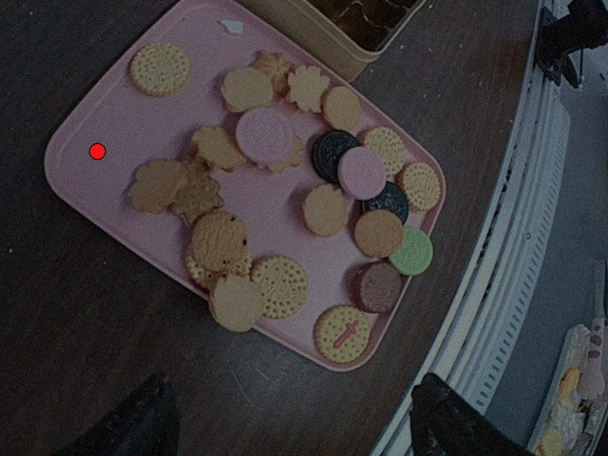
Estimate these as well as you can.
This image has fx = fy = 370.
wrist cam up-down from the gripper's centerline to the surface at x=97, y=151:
22 millimeters up
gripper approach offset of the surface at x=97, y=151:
177 millimeters
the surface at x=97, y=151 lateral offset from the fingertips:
147 millimeters to the left
